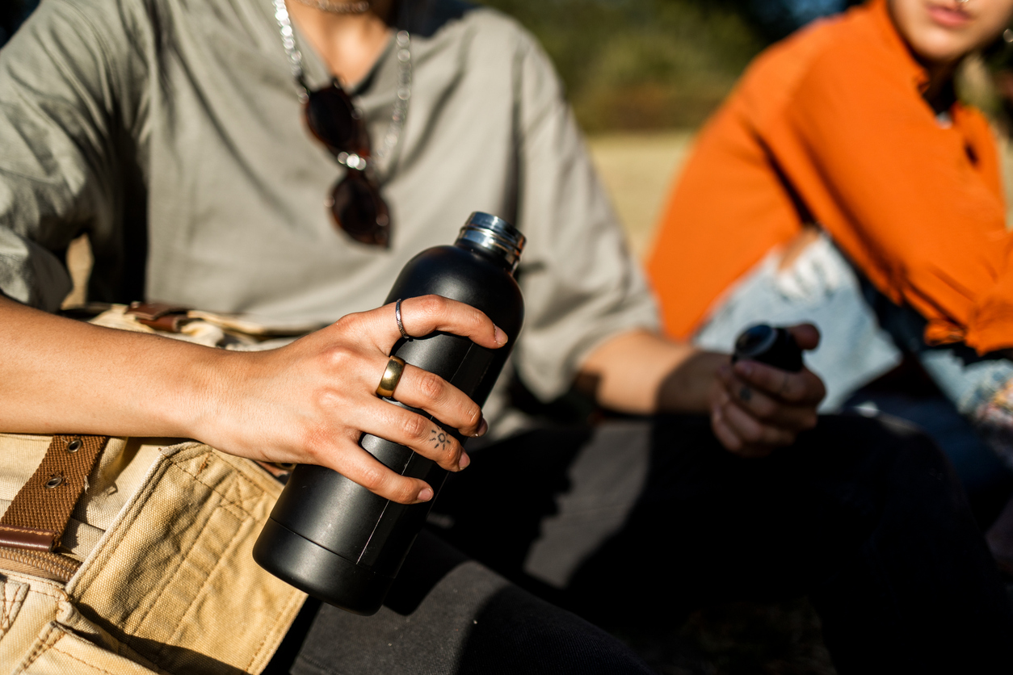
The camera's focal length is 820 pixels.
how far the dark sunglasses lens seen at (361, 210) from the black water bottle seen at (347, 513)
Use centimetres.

28.3 cm

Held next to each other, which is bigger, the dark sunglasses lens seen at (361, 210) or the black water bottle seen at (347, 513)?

The black water bottle

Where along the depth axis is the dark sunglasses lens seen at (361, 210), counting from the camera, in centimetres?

60.2 cm

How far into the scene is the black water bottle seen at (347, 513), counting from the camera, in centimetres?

38.3 cm

